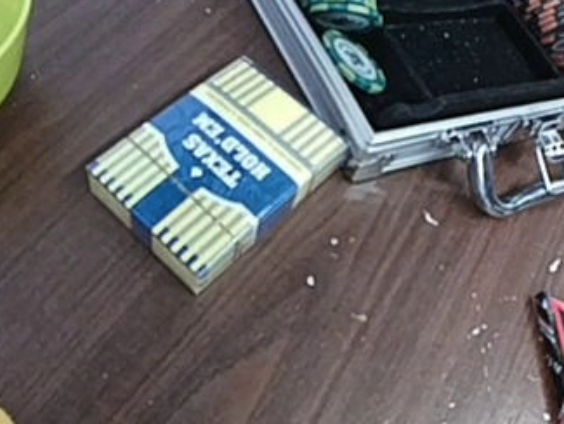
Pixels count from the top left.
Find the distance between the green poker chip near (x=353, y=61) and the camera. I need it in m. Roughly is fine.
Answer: 0.26 meters
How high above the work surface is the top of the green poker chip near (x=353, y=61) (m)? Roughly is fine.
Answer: 0.03 meters
